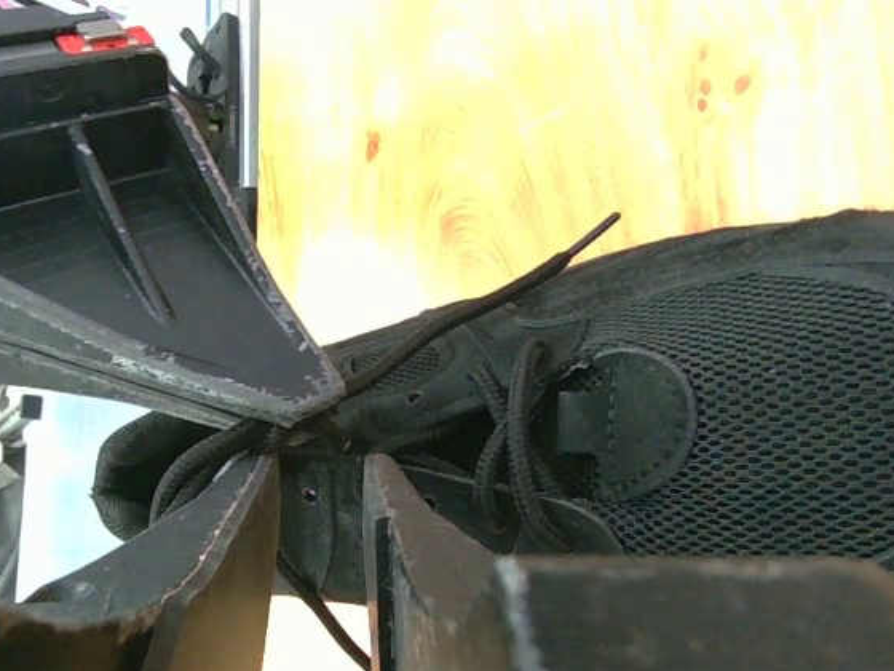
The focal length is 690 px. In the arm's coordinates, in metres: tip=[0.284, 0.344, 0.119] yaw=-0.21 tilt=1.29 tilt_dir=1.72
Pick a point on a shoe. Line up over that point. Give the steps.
Shoe: at (744, 395)
Where the gripper would land: (594, 487)
Offset right in the picture ≈ 0.074 m
Offset up in the picture ≈ 0.008 m
Picture right, in the arm's axes = (cos(yaw), sin(yaw)) = (cos(-0.21), sin(-0.21)) = (0.978, -0.208)
Picture up, in the arm's axes = (-sin(yaw), cos(yaw)) = (0.208, 0.978)
Move = offset right × picture right + offset up × picture up = 0.074 × (0.978, -0.208) + 0.008 × (0.208, 0.978) = (0.074, -0.008) m
Goal = tip + move = (0.284, 0.344) + (0.074, -0.008) = (0.358, 0.336) m
Length of the move = √(0.074² + (-0.008)²) = 0.074 m
Lined up already (within 0.02 m)? 0.074 ≥ 0.02, so no
